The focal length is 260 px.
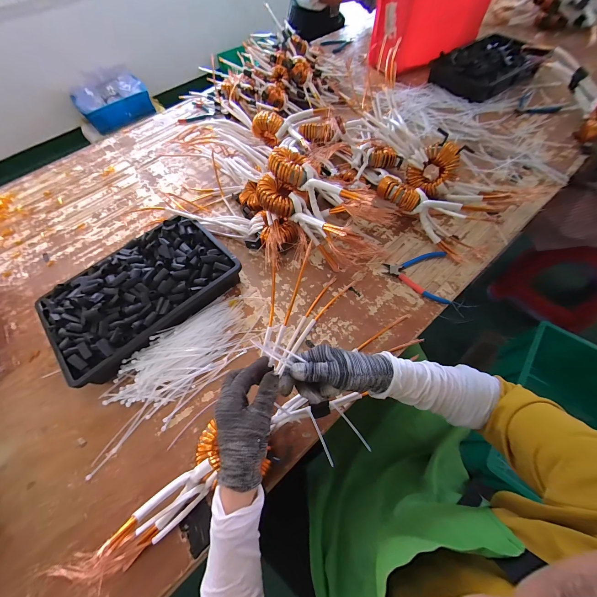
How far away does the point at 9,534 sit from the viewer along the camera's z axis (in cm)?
39.5

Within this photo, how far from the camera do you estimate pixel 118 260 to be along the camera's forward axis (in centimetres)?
55.2

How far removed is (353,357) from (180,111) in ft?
3.79

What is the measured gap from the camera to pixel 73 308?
1.641 ft

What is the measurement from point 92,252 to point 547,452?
94.1 centimetres

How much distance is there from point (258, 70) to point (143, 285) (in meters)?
0.85

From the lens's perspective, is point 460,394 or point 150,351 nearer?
point 460,394

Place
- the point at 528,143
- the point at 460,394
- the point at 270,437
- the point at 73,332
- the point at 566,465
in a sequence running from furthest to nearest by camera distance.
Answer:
the point at 528,143 > the point at 73,332 > the point at 270,437 > the point at 460,394 > the point at 566,465

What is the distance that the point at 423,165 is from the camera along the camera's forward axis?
0.62 m

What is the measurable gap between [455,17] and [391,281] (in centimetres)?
111.2

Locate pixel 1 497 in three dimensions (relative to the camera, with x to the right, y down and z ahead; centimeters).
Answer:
(-48.0, 32.1, 41.9)

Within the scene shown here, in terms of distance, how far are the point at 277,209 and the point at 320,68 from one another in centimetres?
70.2

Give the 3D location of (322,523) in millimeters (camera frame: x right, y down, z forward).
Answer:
(45, 417, 481)

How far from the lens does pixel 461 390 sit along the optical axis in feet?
1.17

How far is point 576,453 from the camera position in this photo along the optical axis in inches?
10.08

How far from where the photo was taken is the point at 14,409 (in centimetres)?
48.8

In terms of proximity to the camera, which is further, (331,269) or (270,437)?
(331,269)

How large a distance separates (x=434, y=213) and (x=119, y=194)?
888 millimetres

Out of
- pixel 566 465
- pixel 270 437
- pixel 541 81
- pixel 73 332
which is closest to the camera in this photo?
pixel 566 465

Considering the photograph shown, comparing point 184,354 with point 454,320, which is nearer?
point 184,354

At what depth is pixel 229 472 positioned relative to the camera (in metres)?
0.28

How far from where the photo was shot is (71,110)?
6.477ft

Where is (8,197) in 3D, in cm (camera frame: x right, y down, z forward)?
(-90.5, -31.6, 81.2)
